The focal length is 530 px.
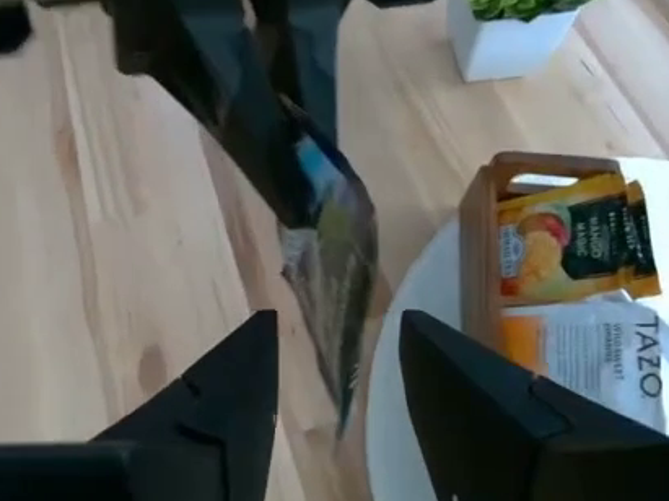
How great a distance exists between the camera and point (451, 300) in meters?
0.34

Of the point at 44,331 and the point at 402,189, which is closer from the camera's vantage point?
the point at 44,331

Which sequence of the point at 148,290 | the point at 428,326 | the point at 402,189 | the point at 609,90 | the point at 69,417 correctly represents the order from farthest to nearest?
the point at 609,90, the point at 402,189, the point at 148,290, the point at 69,417, the point at 428,326

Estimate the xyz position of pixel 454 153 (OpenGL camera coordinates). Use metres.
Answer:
(0.085, 0.069, -0.384)

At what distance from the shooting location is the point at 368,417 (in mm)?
308

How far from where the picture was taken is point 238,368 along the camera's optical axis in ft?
0.25

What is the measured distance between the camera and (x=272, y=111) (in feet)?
0.45

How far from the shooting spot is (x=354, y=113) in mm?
394

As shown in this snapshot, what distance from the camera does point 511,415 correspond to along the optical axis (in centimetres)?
6.5

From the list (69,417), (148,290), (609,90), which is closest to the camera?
(69,417)

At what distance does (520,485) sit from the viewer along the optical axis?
64mm

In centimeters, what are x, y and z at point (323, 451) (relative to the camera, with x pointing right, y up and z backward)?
(-0.7, -11.4, -30.0)

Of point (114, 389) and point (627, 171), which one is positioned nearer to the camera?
point (114, 389)

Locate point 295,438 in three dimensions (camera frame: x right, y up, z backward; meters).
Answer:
(-0.023, -0.108, -0.302)

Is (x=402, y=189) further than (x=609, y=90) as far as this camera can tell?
No

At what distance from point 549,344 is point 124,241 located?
264 millimetres

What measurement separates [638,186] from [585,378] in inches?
4.56

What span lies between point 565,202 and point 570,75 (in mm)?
165

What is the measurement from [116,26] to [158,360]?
0.22 m

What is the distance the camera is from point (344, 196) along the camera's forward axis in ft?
0.41

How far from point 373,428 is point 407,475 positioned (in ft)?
0.10

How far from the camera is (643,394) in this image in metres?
0.23

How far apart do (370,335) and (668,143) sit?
26.1 cm
